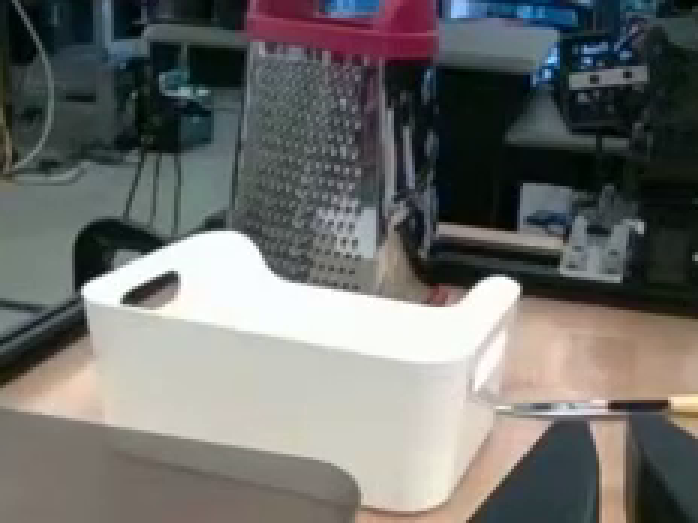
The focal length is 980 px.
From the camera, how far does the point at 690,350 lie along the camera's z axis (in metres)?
0.656

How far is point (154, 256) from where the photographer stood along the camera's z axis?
555 mm

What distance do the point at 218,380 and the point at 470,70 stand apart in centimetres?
70.0

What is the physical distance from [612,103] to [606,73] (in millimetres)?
19

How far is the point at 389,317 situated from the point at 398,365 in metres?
0.141

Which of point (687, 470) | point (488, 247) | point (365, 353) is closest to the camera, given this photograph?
point (687, 470)

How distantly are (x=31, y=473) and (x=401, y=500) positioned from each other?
0.163m

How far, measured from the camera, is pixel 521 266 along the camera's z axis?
778 mm

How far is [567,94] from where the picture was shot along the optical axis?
0.582m

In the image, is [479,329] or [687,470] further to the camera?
[479,329]

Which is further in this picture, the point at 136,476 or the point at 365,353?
the point at 365,353

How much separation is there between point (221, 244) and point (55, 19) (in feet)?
14.984

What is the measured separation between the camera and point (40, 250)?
140.54 inches

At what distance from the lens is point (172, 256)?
0.567 m

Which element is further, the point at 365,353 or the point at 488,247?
the point at 488,247

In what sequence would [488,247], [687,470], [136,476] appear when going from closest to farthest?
[687,470] < [136,476] < [488,247]

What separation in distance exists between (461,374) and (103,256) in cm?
41.2

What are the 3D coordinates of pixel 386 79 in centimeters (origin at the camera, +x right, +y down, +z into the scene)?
(2.6, -11.2, 60.9)

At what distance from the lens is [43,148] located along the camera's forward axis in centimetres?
468.8

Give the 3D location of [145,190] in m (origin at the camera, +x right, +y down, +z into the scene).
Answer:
(-0.790, -0.281, 4.108)

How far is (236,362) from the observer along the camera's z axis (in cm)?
45.6

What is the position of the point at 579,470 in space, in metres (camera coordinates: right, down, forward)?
(0.021, 0.019, 0.086)

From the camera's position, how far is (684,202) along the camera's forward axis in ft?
2.389
